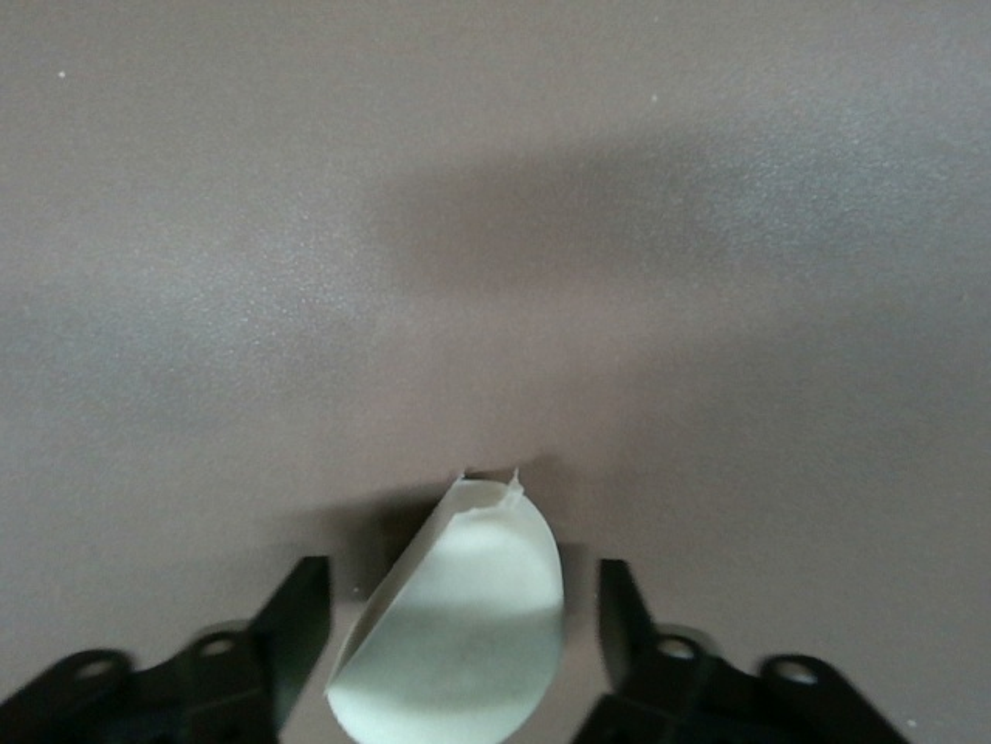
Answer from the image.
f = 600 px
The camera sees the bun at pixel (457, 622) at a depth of 5 in.
